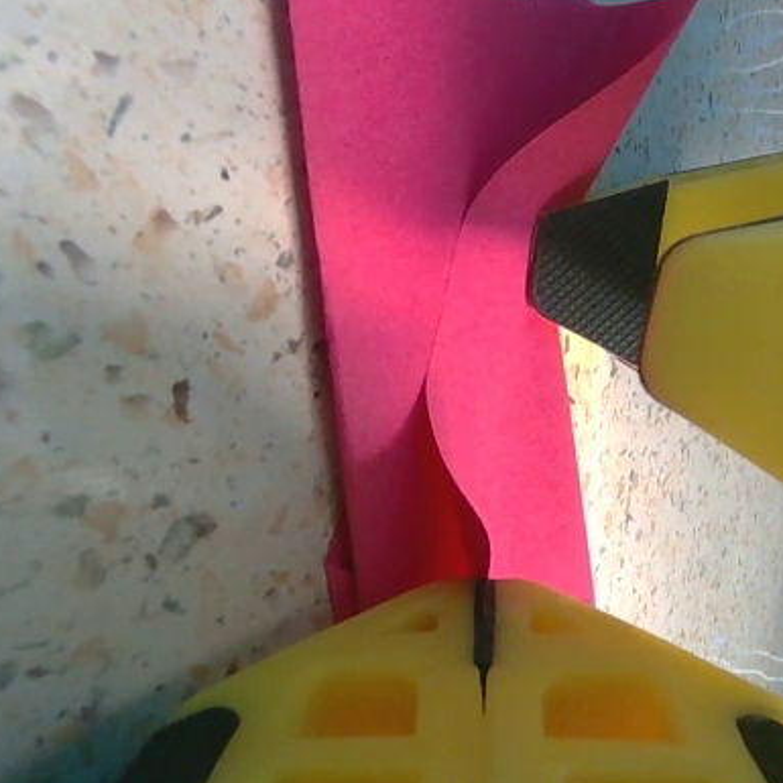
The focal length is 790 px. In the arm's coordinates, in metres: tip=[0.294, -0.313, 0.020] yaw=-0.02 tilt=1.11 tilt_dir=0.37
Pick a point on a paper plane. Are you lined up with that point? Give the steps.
Paper plane: at (403, 133)
Going straight down, the gripper lands at: (404, 603)
Gap right in the image ≈ -0.003 m
Gap up in the image ≈ 0.057 m
Image right, in the arm's axes = (cos(yaw), sin(yaw)) = (cos(-0.02), sin(-0.02)) = (1.000, -0.020)
Image up, in the arm's axes = (-sin(yaw), cos(yaw)) = (0.020, 1.000)
Move = gap right × image right + gap up × image up = -0.003 × (1.000, -0.020) + 0.057 × (0.020, 1.000) = (-0.002, 0.057) m
New position = tip + move = (0.294, -0.313) + (-0.002, 0.057) = (0.292, -0.256) m
Distance to move = √((-0.002)² + 0.057²) = 0.057 m
Lined up (within 0.02 m)? 0.057 ≥ 0.02, so no
